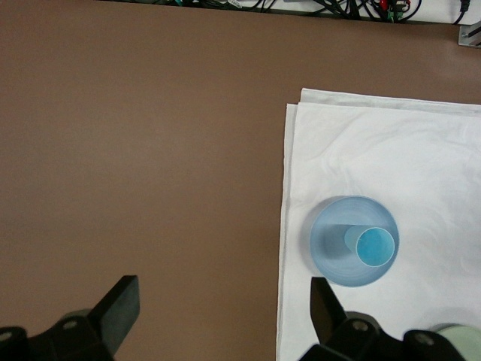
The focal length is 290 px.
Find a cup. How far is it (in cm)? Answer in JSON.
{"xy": [371, 244], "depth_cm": 60.5}
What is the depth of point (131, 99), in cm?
62.1
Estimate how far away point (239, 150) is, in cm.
63.0
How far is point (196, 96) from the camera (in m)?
0.624
